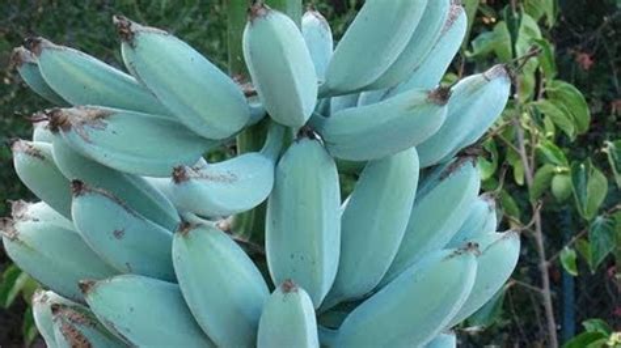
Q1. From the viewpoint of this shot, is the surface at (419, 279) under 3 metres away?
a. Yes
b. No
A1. a.

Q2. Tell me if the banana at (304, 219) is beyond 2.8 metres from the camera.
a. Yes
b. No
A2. b.

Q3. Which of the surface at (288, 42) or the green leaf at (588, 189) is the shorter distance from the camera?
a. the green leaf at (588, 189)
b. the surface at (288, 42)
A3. b.

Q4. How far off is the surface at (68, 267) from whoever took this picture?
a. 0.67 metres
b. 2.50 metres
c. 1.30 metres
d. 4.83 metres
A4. c.

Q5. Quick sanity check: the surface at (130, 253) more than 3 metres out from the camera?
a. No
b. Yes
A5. a.

